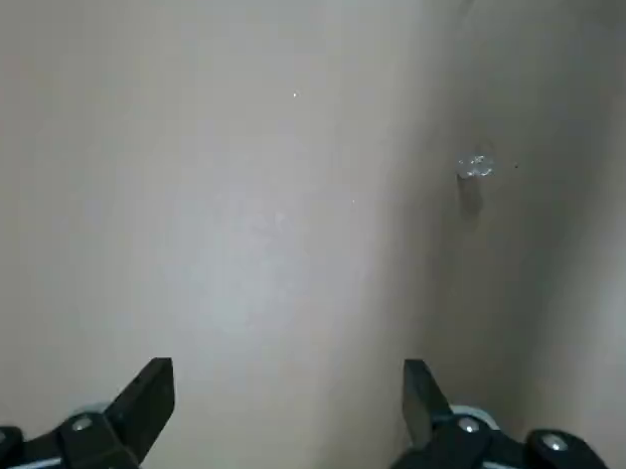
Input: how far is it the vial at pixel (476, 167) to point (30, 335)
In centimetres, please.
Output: Approx. 74.8 centimetres
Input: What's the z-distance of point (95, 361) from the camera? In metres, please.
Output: Approx. 0.631 metres
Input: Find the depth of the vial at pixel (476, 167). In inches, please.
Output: Approx. 22.0 inches
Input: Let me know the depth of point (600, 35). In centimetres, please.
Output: Approx. 52.6 centimetres
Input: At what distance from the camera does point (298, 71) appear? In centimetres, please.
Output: Approx. 55.4 centimetres
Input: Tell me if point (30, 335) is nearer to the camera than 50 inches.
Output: Yes
